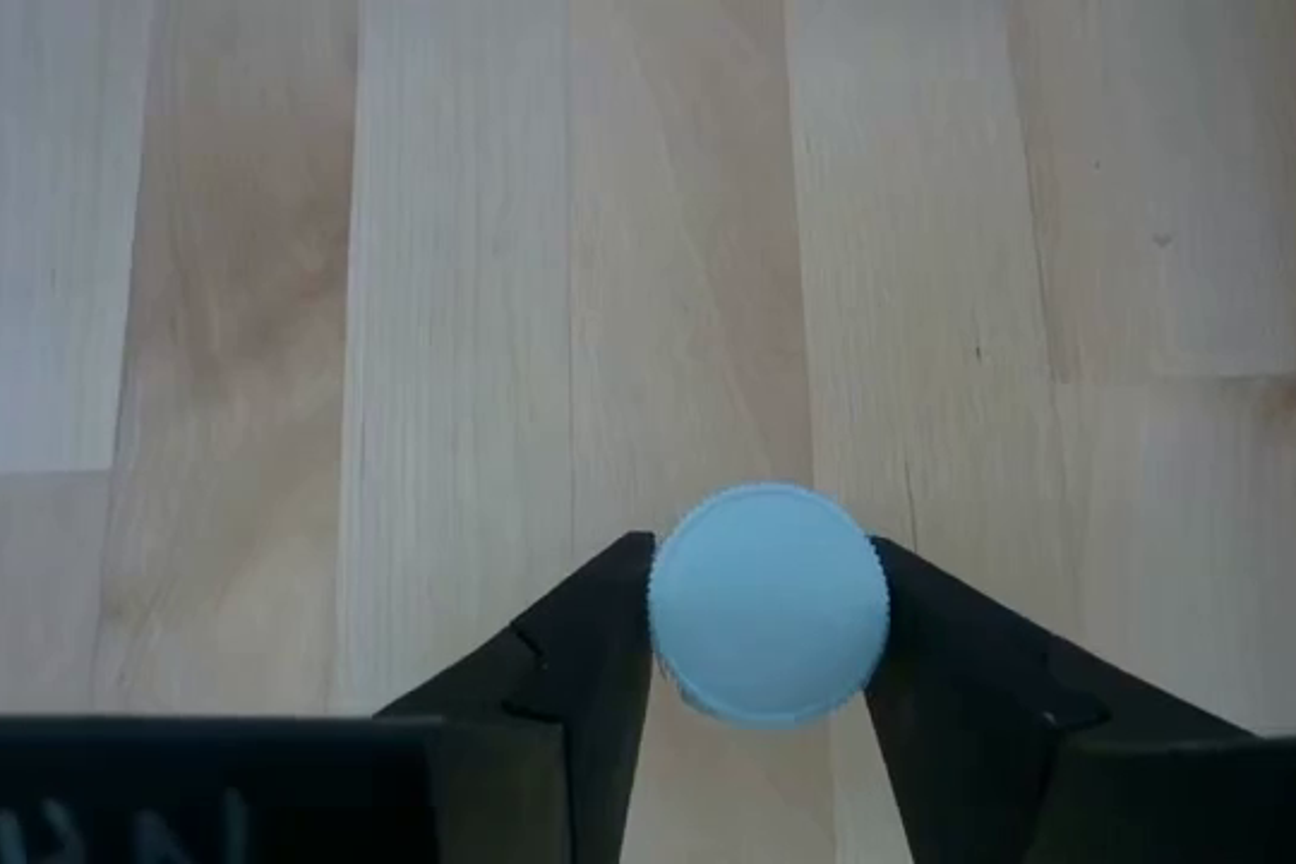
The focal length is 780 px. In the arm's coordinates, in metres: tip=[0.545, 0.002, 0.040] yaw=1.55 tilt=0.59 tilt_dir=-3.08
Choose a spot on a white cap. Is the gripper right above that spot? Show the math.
White cap: at (766, 598)
Where the gripper would land: (758, 575)
Gap right in the image ≈ 0.001 m
Gap up in the image ≈ -0.004 m
Image right, in the arm's axes = (cos(yaw), sin(yaw)) = (cos(1.55), sin(1.55)) = (0.021, 1.000)
Image up, in the arm's axes = (-sin(yaw), cos(yaw)) = (-1.000, 0.021)
Move = gap right × image right + gap up × image up = 0.001 × (0.021, 1.000) + (-0.004) × (-1.000, 0.021) = (0.004, 0.001) m
New position = tip + move = (0.545, 0.002) + (0.004, 0.001) = (0.549, 0.003) m
Distance to move = √(0.004² + 0.001²) = 0.004 m
Lined up (within 0.02 m)? 0.004 < 0.02, so yes
